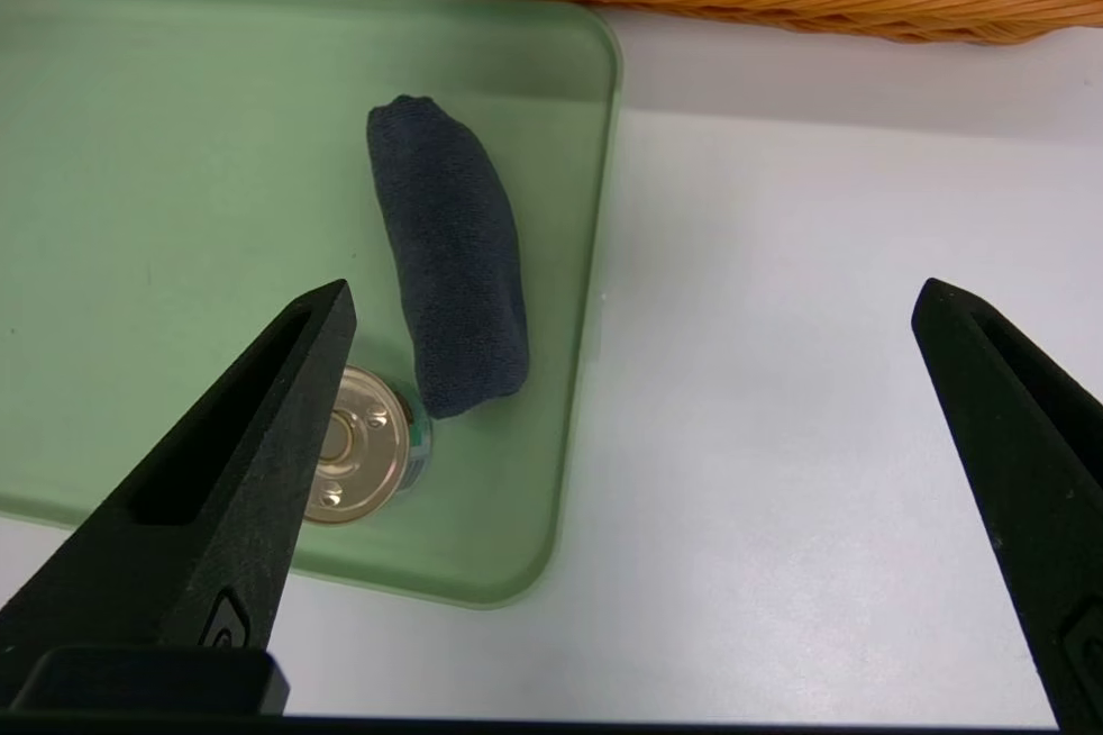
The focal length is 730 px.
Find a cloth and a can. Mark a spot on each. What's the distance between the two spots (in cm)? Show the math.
Cloth: at (452, 252), depth ≈ 27.8 cm
Can: at (367, 454), depth ≈ 29.5 cm
Offset in the image plane ≈ 8.8 cm
Depth offset = 29.5 - 27.8 = 1.7 cm
Distance = √(offset in the image plane² + depth offset²) = √(8.8² + 1.7²) = 9.0 cm
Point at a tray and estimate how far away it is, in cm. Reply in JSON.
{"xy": [69, 206], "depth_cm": 36.4}
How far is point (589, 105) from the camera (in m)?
0.332
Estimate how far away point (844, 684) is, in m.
0.294
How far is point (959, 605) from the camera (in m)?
0.291
